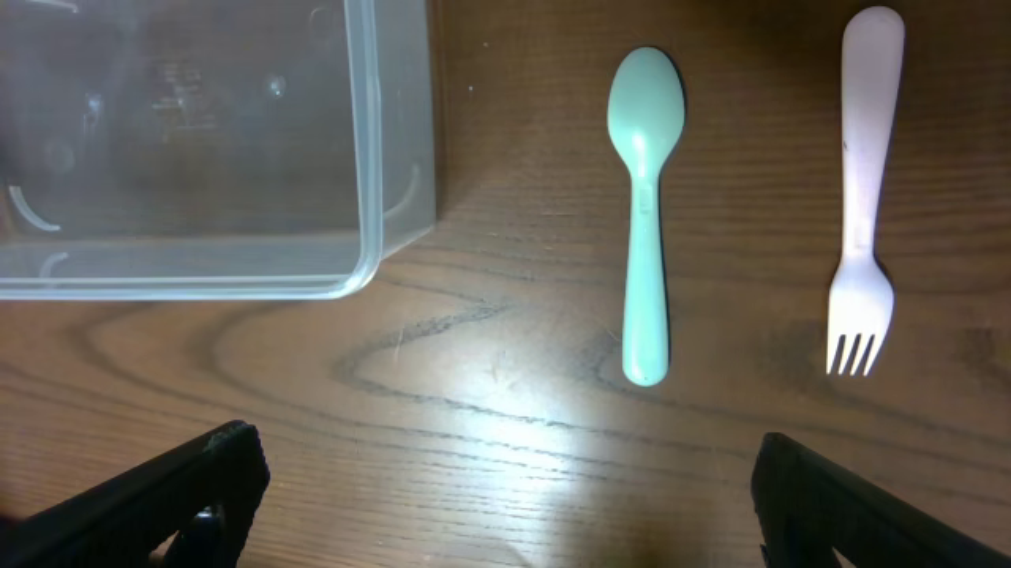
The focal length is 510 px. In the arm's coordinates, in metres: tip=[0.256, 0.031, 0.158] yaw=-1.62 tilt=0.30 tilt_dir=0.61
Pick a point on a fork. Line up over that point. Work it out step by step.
Fork: pixel (861, 294)
Where the gripper would land: (566, 288)
Error right in the image ≈ 0.131 m
Error up in the image ≈ 0.005 m
Image right, in the arm's axes = (cos(yaw), sin(yaw)) = (cos(-1.62), sin(-1.62)) = (-0.049, -0.999)
Image up, in the arm's axes = (-sin(yaw), cos(yaw)) = (0.999, -0.049)
Move = error right × image right + error up × image up = 0.131 × (-0.049, -0.999) + 0.005 × (0.999, -0.049) = (-0.001, -0.131) m
Goal = tip + move = (0.256, 0.031) + (-0.001, -0.131) = (0.255, -0.100) m
Length of the move = √((-0.001)² + (-0.131)²) = 0.131 m
Lined up before the move (within 0.02 m)? 0.131 ≥ 0.02, so no
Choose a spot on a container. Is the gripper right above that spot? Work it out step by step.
Container: pixel (218, 156)
Where the gripper would land: (566, 288)
Error right in the image ≈ -0.195 m
Error up in the image ≈ 0.065 m
Image right, in the arm's axes = (cos(yaw), sin(yaw)) = (cos(-1.62), sin(-1.62)) = (-0.049, -0.999)
Image up, in the arm's axes = (-sin(yaw), cos(yaw)) = (0.999, -0.049)
Move = error right × image right + error up × image up = -0.195 × (-0.049, -0.999) + 0.065 × (0.999, -0.049) = (0.074, 0.192) m
Goal = tip + move = (0.256, 0.031) + (0.074, 0.192) = (0.330, 0.223) m
Length of the move = √(0.074² + 0.192²) = 0.206 m
Lined up (within 0.02 m)? 0.206 ≥ 0.02, so no
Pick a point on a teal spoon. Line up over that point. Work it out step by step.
Teal spoon: pixel (648, 95)
Where the gripper would land: (566, 288)
Error right in the image ≈ 0.034 m
Error up in the image ≈ 0.091 m
Image right, in the arm's axes = (cos(yaw), sin(yaw)) = (cos(-1.62), sin(-1.62)) = (-0.049, -0.999)
Image up, in the arm's axes = (-sin(yaw), cos(yaw)) = (0.999, -0.049)
Move = error right × image right + error up × image up = 0.034 × (-0.049, -0.999) + 0.091 × (0.999, -0.049) = (0.089, -0.038) m
Goal = tip + move = (0.256, 0.031) + (0.089, -0.038) = (0.345, -0.007) m
Length of the move = √(0.089² + (-0.038)²) = 0.097 m
Lined up before the move (within 0.02 m)? 0.097 ≥ 0.02, so no
